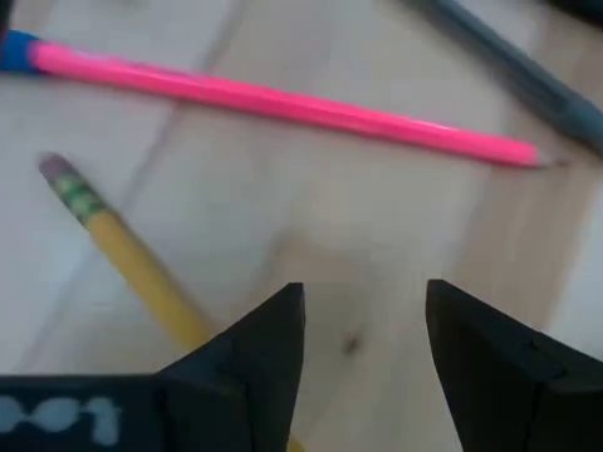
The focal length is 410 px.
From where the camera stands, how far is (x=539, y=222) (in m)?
0.125

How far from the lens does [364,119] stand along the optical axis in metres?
0.122

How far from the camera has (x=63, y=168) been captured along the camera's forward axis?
116 millimetres

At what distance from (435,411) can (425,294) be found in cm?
3.4

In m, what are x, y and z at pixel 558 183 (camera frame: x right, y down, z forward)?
(0.085, -0.014, 0.127)

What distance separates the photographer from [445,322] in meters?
0.089

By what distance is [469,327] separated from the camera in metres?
0.076

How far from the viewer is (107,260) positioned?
0.114 metres

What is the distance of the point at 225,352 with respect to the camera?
68 millimetres

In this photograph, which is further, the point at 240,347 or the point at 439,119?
the point at 439,119

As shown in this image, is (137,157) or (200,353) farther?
(137,157)

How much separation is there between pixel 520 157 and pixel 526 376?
0.289 ft

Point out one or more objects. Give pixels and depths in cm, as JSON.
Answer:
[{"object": "yellow pencil", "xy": [123, 251], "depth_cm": 11.4}, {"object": "pink pencil", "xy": [280, 97], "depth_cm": 12.1}, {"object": "grey pen", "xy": [532, 77], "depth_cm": 13.0}]

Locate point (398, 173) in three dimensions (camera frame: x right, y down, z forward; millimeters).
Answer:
(30, -16, 123)

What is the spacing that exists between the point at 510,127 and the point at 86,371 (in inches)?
5.69

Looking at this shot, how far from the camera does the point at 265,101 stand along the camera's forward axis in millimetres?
120
